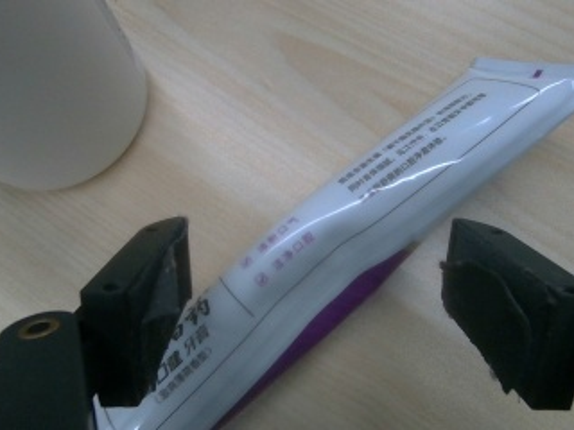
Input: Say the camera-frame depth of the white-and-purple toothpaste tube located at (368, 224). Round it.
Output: Close to 4 inches.
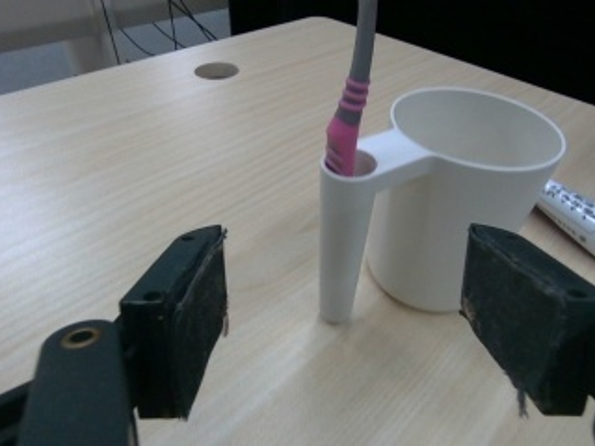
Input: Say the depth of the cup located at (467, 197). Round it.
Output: Close to 6 inches.
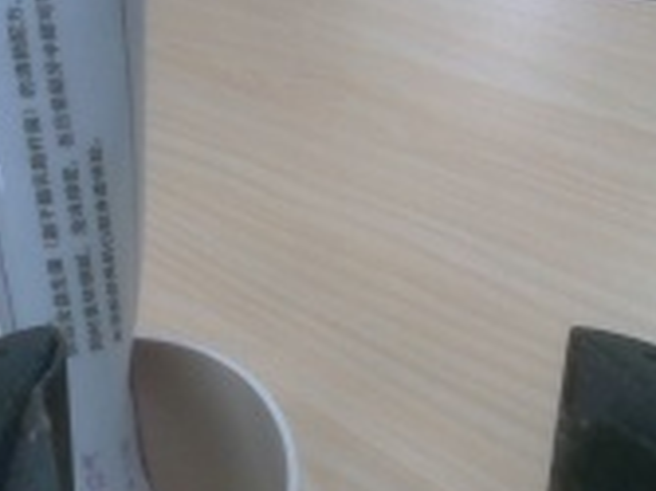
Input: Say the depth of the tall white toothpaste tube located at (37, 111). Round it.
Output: Close to 5 inches.
